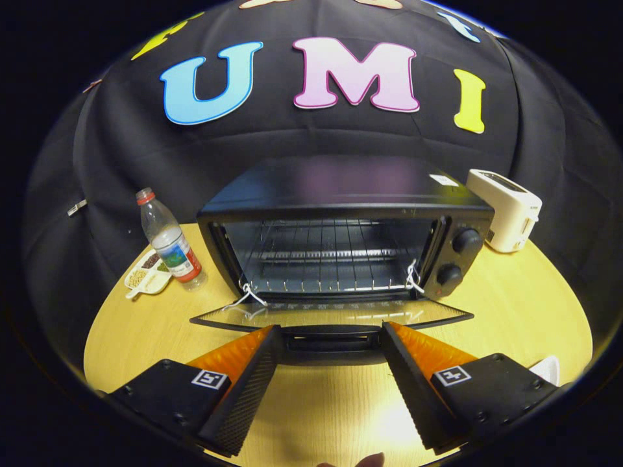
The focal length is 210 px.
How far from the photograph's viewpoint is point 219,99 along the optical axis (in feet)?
1.44

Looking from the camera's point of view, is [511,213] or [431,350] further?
[511,213]

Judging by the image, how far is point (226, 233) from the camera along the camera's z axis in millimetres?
226

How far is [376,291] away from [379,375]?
13.7cm

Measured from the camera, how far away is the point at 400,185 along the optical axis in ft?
0.74

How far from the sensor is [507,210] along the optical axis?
31.6 centimetres

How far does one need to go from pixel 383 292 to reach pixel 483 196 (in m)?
0.40

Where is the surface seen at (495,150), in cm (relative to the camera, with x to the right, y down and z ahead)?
(71.1, -40.0, 53.9)

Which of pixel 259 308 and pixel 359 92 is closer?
pixel 259 308

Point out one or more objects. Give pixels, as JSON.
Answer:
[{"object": "smooth pale wood-look table", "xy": [522, 305]}]

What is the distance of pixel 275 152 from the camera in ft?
1.81

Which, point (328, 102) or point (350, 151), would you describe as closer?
point (328, 102)

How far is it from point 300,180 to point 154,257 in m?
0.44

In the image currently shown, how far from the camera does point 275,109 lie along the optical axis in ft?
1.57

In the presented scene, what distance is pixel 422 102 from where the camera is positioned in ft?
1.52

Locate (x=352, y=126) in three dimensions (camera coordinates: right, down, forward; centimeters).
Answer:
(10.4, -34.5, 51.5)

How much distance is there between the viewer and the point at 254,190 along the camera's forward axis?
23.3 cm

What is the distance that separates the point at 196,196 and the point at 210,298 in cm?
42.7
